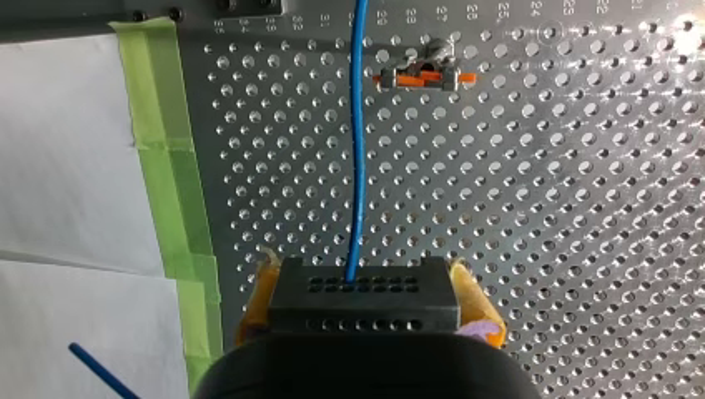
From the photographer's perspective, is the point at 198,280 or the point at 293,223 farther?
the point at 198,280

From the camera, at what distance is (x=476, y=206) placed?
0.377 metres

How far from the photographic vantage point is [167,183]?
1.377 feet

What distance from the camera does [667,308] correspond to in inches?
14.77

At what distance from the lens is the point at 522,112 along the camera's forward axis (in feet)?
1.138

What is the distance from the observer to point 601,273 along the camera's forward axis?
14.88 inches

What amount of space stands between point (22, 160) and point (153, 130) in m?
0.138

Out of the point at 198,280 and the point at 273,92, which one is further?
the point at 198,280

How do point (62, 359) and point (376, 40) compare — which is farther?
point (62, 359)

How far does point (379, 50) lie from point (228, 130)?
0.133 meters

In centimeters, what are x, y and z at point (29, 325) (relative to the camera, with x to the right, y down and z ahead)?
(-33.8, 11.6, 52.1)

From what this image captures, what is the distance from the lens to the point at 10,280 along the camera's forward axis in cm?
49.8

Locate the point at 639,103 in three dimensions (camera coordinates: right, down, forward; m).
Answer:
(0.187, -0.072, 0.330)

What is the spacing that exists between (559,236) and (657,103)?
0.359ft

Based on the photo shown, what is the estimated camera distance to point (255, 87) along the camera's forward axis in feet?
1.234

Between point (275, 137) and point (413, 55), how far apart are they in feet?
0.396

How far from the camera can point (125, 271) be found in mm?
462

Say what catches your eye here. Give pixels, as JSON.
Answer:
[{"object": "black perforated connector", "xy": [361, 300]}, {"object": "blue cable", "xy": [358, 150]}]
